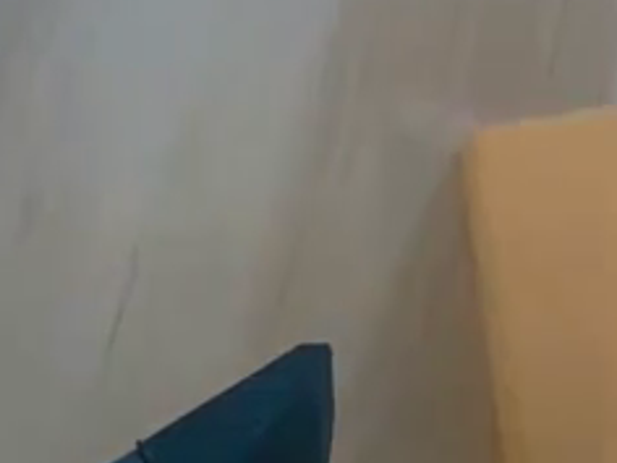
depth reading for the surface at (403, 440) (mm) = 136
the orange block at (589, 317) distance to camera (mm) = 125
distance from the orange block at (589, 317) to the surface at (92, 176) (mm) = 83
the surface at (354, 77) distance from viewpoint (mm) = 146
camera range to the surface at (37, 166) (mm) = 145
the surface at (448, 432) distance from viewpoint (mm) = 136
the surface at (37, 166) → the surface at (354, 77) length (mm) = 53
